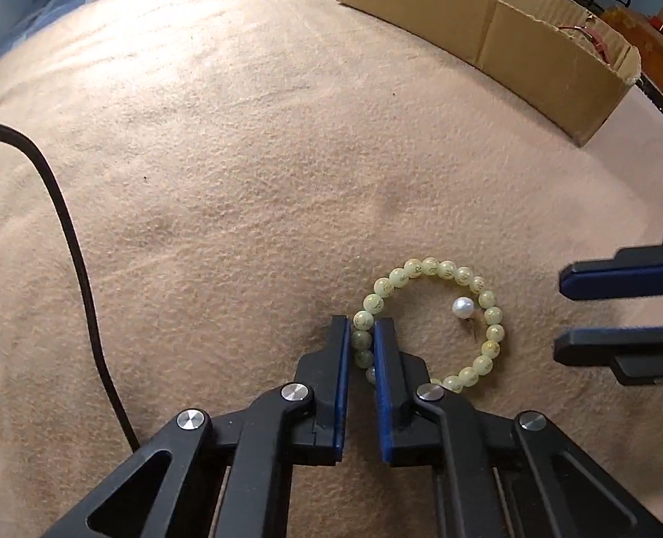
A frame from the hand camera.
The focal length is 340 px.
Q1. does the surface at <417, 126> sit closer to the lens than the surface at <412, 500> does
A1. No

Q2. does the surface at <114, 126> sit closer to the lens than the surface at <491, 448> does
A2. No

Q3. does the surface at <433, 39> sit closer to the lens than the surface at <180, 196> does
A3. No

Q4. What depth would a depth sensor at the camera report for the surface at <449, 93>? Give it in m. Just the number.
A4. 0.185

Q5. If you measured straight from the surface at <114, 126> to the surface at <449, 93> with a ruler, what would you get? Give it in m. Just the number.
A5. 0.215

